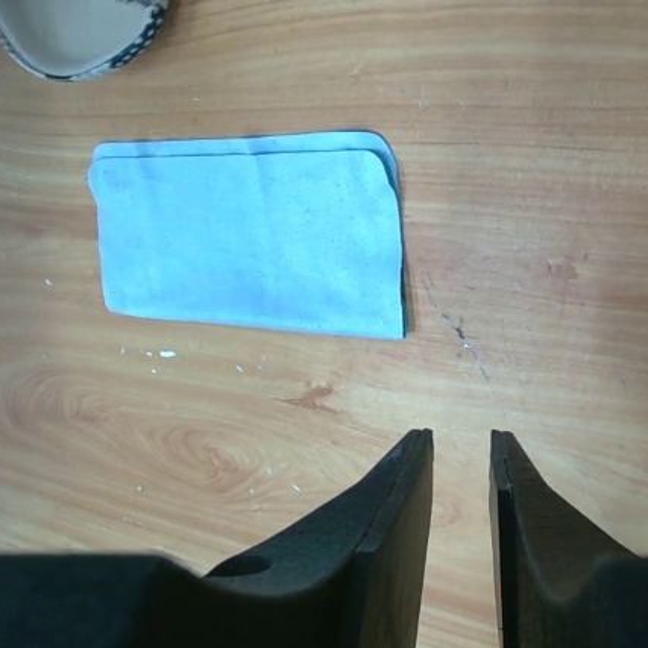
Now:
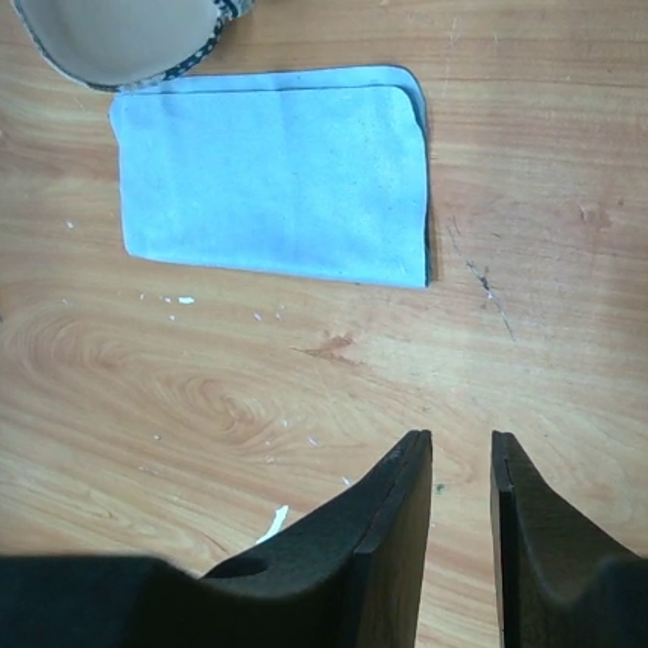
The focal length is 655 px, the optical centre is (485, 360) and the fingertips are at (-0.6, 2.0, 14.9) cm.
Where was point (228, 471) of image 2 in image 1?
[213, 519]
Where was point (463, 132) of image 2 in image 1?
[434, 192]
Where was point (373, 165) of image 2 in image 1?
[349, 223]
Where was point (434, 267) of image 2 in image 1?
[411, 319]
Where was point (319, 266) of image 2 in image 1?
[299, 319]
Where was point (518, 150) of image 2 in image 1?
[487, 209]
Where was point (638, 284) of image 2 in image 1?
[605, 331]
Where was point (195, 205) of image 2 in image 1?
[174, 263]
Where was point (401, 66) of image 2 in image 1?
[373, 130]
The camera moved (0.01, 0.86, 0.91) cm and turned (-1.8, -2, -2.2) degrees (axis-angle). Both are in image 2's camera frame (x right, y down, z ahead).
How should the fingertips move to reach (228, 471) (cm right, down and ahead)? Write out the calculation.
Match in image 1: (213, 519)
Lens distortion: small, but there's too little parallax to triangulate reliably
Depth ≈ 29.5 cm
Right of the camera = (x - centre x) * depth / focal length = (228 - 485) * 29.5 / 655 = -11.6 cm
Down from the camera = (y - centre y) * depth / focal length = (471 - 360) * 29.5 / 655 = 5.0 cm
From the fingertips = (right, down, depth) - fingertips = (-11.6, 5.0, 29.5) - (-0.6, 2.0, 14.9) = (-11.0, 3.0, 14.6) cm
Would the fingertips close on that exact spot? no
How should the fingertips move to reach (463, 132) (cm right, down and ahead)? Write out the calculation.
Match in image 1: (434, 192)
Lens distortion: small
Without the rotation = (434, 192) rotated by (1.8, 2, 2.2) degrees = (464, 169)
Parallax in y = 169 - 132 = 37 px
Pixels from centre = 169 - 360 = -191 px
Depth = (focal length * move down - pixels from centre * move ahead) / parallax = (655 * 0.86 - (-191) * 0.91) / 37 = (563.3 - (-173.81)) / 37 = 737.11 / 37 = 19.9 cm
Right of the camera = (x - centre x) * depth / focal length = (463 - 485) * 19.9 / 655 = -0.7 cm
Down from the camera = (y - centre y) * depth / focal length = (132 - 360) * 19.9 / 655 = -6.9 cm
From the fingertips = (right, down, depth) - fingertips = (-0.7, -6.9, 19.9) - (-0.6, 2.0, 14.9) = (-0.1, -8.9, 5.0) cm
Would the fingertips close on that exact spot? no
